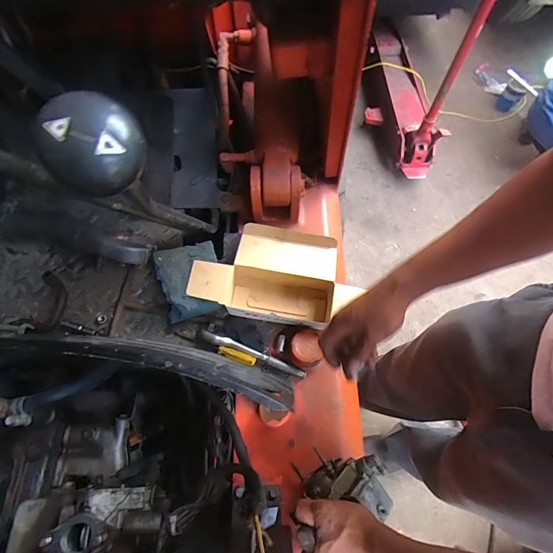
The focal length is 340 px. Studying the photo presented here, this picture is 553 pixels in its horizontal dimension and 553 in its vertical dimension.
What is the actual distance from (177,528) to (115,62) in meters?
0.73

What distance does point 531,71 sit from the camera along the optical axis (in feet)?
6.62

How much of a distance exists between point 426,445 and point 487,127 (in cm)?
168.4

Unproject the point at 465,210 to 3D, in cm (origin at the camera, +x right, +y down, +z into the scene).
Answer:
(84.7, -29.5, 153.4)

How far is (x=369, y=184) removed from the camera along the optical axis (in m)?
1.62

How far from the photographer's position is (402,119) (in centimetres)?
162.0

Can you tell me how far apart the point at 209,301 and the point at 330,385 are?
25.0 cm

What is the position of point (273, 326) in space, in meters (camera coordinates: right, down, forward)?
(-0.006, 0.091, 0.624)

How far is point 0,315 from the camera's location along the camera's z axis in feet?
2.07

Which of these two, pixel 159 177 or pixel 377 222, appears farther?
pixel 377 222

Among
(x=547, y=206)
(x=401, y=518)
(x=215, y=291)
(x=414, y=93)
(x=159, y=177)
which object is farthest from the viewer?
(x=414, y=93)

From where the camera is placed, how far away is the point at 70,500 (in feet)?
1.53

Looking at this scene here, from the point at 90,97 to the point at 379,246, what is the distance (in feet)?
4.67

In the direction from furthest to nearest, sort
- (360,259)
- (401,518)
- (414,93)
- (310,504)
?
(414,93), (360,259), (401,518), (310,504)

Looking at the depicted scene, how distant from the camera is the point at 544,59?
6.510 ft

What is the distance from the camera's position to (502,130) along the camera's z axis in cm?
175.7

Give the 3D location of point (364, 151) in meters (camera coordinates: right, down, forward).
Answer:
(0.442, -0.628, 1.720)

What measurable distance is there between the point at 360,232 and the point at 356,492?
1197 mm

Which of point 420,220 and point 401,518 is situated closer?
point 401,518

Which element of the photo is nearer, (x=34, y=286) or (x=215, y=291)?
(x=215, y=291)

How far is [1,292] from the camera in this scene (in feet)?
2.12

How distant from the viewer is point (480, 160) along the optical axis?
1689mm

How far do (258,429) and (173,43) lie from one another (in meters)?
0.69
